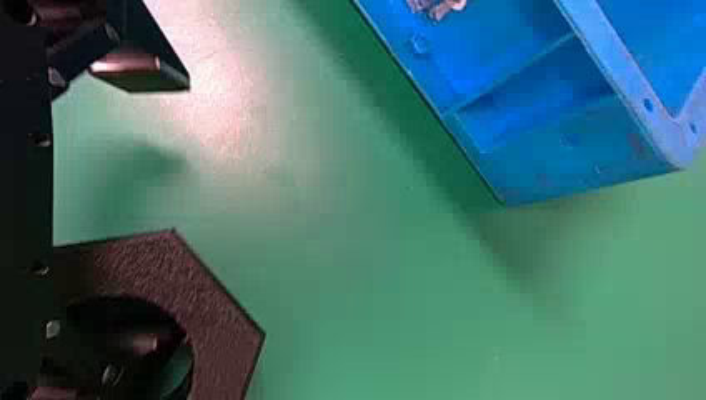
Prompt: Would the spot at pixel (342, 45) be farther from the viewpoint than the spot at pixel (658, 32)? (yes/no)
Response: No

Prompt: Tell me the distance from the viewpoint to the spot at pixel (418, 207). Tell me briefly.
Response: 214 millimeters, roughly.

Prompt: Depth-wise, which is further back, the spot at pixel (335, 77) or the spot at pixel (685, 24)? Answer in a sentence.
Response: I'd go with the spot at pixel (685, 24).

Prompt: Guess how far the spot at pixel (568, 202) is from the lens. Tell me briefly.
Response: About 268 millimeters.

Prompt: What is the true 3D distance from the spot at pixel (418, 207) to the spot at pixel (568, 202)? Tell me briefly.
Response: ~134 millimeters

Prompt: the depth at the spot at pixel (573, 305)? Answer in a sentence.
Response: I'd estimate 247 millimeters.

